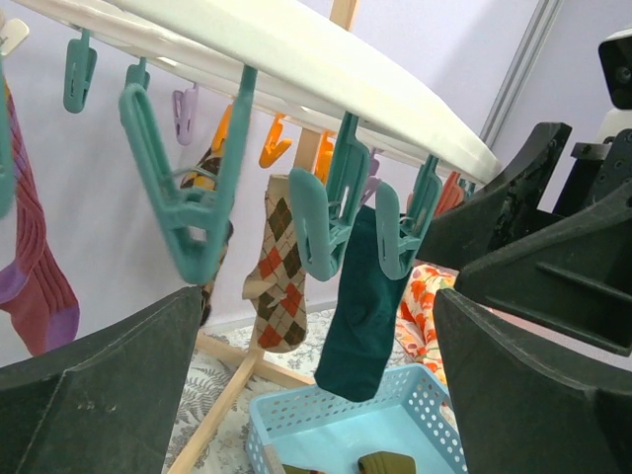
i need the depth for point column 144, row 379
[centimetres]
10.3
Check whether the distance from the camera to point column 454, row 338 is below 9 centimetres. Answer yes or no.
no
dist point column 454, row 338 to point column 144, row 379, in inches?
3.4
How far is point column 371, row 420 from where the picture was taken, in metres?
0.627
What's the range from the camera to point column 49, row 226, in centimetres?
50.5
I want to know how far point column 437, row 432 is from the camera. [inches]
24.0
